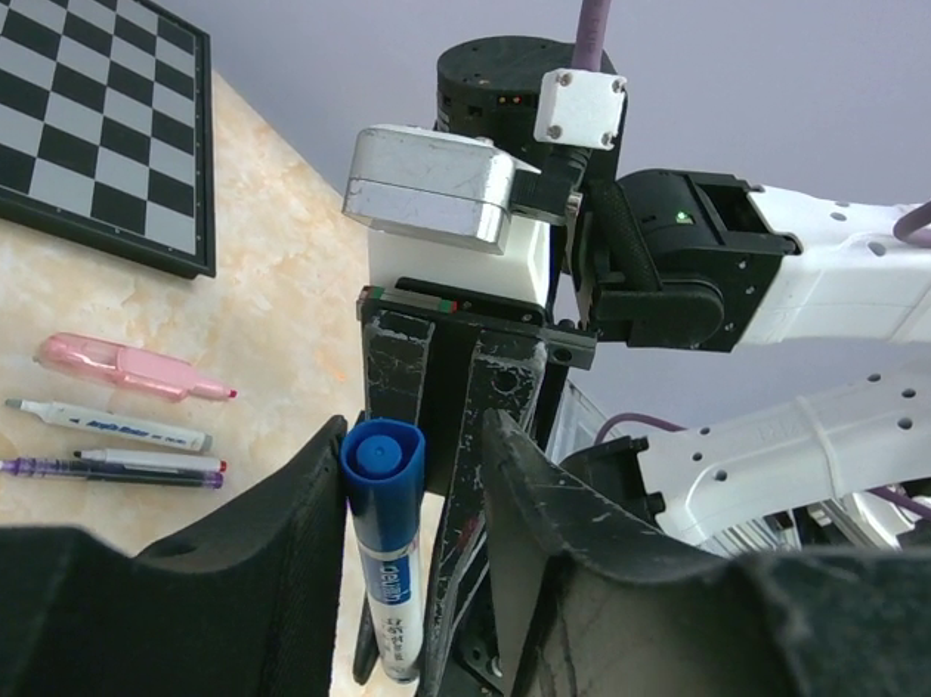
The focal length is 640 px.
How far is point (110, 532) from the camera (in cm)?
33.1
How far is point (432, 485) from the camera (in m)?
0.217
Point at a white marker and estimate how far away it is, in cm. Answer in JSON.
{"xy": [62, 415], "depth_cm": 34.0}
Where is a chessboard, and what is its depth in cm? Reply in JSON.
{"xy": [11, 99], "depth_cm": 41.6}
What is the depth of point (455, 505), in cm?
20.7
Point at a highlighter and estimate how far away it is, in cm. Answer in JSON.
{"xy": [89, 358], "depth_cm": 36.7}
